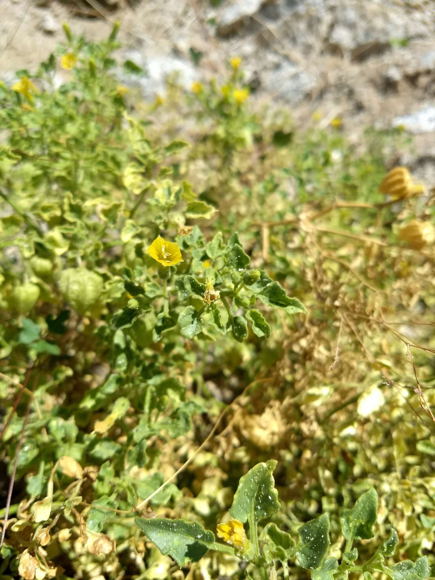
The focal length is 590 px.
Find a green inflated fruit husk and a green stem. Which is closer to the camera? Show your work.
Green inflated fruit husk: at (80, 287), depth ≈ 26.7 cm
Green stem: at (253, 530), depth ≈ 22.6 cm
Depths: 22.6 < 26.7
Closer: green stem
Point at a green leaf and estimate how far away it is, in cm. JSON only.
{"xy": [177, 538], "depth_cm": 22.5}
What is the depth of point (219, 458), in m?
0.312
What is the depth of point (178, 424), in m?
0.260
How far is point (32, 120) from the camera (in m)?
0.289
